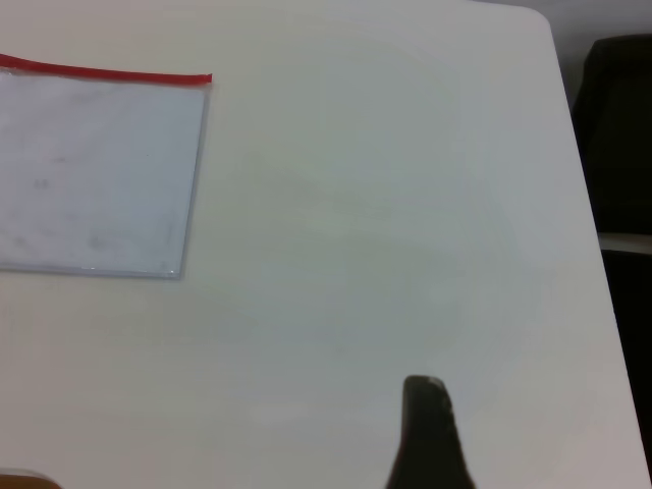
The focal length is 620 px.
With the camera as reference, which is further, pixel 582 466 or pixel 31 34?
pixel 31 34

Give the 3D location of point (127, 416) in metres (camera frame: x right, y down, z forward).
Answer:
(-0.143, 0.124, 0.465)

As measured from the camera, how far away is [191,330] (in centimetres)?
50.4

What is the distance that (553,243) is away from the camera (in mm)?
576

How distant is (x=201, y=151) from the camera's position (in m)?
0.602

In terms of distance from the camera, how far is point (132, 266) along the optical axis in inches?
20.72

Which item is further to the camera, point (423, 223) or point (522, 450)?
point (423, 223)

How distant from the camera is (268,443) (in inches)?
18.18

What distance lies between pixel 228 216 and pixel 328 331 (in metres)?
0.143

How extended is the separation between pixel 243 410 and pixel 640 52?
75.4 cm

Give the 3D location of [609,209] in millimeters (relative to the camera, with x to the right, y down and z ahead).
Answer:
(464, -65, 1002)

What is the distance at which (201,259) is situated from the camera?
53.9cm

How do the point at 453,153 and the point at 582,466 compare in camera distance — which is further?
the point at 453,153

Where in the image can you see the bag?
[91, 173]

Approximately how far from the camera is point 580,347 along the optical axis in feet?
1.712

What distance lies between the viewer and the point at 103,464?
44.6cm

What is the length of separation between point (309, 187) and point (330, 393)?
0.202 metres

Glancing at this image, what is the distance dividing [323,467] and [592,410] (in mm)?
218
